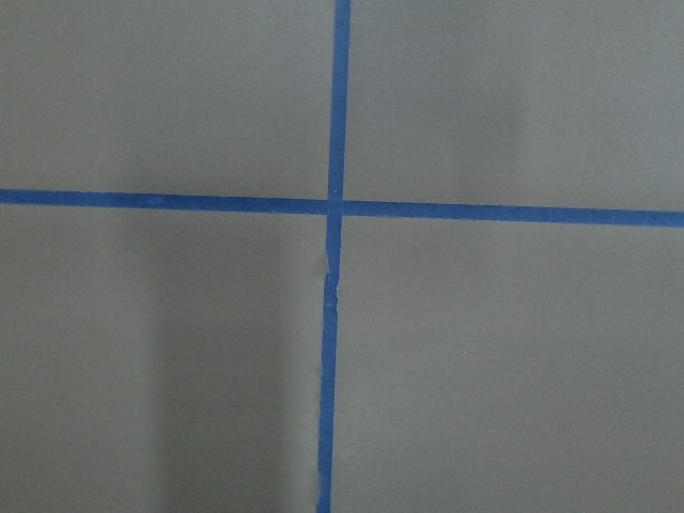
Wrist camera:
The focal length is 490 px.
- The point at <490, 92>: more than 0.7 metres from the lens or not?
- No.
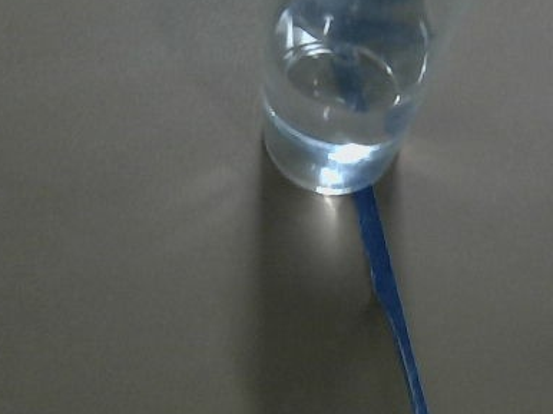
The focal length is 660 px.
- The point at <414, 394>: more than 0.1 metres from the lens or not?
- Yes.
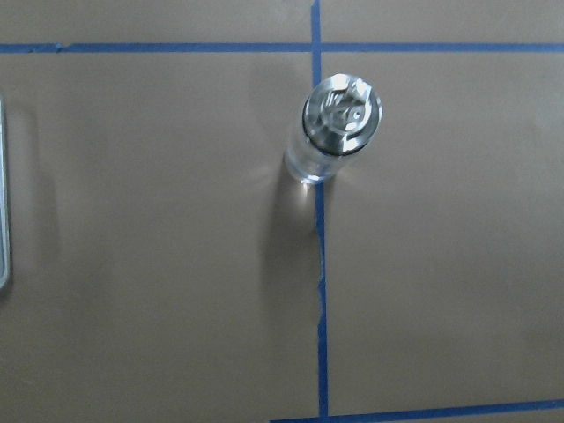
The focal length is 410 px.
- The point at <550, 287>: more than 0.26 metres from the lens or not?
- Yes.
